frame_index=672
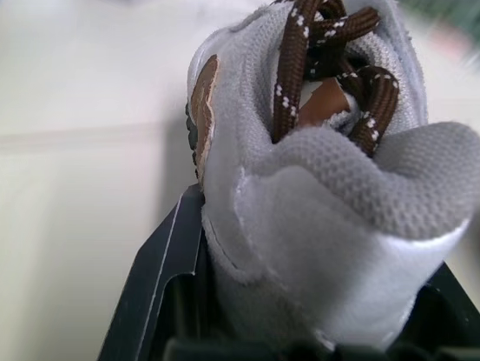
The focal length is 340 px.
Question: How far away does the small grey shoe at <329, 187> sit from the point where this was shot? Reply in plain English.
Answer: Around 52 mm.

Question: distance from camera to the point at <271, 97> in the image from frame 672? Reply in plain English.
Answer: It's about 68 mm away.

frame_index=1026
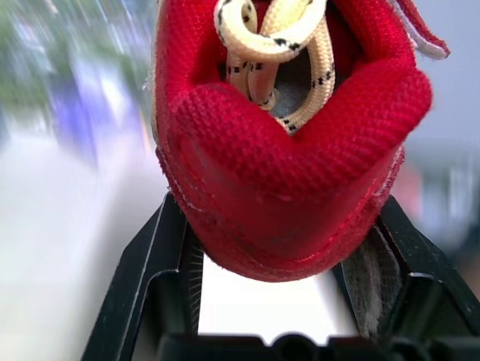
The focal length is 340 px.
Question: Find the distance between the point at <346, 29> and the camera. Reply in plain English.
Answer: I'd say 64 mm.

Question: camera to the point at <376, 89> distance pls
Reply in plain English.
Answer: The point at <376, 89> sits about 55 mm away.

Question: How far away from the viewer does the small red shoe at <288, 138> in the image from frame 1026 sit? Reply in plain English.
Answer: Its depth is about 55 mm.

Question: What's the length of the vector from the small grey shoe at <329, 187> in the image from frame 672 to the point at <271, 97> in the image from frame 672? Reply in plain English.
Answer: Estimated: 25 mm.

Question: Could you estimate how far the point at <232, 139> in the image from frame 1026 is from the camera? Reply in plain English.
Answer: Approximately 52 mm.

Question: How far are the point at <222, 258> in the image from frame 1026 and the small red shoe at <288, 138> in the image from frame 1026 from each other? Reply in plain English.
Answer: approx 29 mm

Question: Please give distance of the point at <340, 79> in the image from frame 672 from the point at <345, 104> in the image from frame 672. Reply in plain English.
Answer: 7 mm or so.

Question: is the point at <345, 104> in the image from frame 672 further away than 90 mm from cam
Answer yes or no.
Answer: no

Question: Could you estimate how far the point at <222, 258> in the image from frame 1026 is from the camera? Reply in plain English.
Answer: 69 mm.

